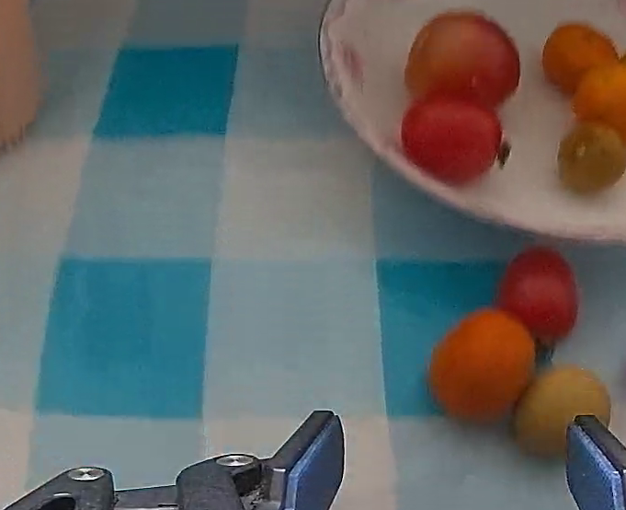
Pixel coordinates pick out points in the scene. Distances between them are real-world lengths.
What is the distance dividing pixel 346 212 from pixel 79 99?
0.129m

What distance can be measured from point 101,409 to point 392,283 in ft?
0.344

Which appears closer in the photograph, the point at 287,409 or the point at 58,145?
the point at 287,409

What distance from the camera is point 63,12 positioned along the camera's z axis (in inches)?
12.33

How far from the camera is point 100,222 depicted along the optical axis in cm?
24.5

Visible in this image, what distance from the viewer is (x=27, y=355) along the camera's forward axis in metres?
0.214

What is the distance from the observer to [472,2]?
300 millimetres

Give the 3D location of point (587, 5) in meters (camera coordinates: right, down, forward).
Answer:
(0.128, -0.123, 0.298)

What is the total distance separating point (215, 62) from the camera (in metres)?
0.293

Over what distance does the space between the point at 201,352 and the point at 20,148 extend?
4.83 inches

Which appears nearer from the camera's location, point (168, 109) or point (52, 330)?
point (52, 330)

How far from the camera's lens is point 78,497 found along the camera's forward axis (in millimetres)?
94

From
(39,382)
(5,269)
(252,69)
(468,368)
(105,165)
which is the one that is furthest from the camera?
(252,69)

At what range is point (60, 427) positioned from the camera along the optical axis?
0.660 feet

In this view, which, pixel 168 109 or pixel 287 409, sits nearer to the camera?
pixel 287 409

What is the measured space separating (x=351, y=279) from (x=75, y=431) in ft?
0.342

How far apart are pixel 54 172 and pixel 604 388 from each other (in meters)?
0.214

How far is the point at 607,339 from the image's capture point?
0.218 meters

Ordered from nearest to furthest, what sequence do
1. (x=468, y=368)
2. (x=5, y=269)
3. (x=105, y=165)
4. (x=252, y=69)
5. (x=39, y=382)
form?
(x=468, y=368) < (x=39, y=382) < (x=5, y=269) < (x=105, y=165) < (x=252, y=69)

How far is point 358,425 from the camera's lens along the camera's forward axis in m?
0.204

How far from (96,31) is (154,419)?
0.630 ft

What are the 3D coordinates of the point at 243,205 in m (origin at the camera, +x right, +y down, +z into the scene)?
(-0.026, -0.018, 0.249)

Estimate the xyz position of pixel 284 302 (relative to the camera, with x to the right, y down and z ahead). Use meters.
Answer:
(-0.010, 0.016, 0.227)
